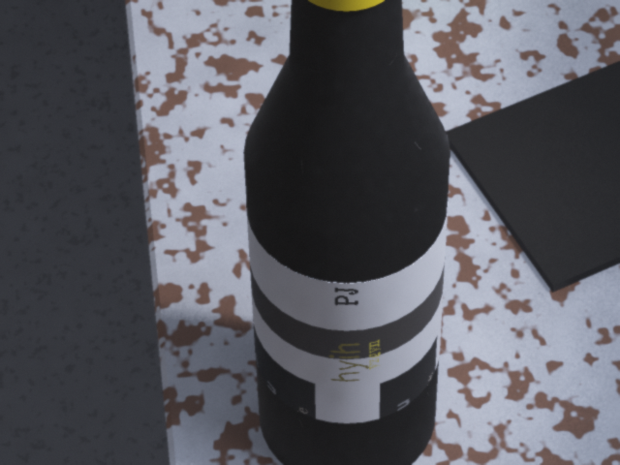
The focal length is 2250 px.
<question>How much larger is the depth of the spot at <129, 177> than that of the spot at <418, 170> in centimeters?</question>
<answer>134.0 cm.</answer>
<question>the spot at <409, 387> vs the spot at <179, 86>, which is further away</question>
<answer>The spot at <179, 86>.</answer>
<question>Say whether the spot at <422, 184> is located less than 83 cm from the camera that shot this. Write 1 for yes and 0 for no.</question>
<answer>1</answer>
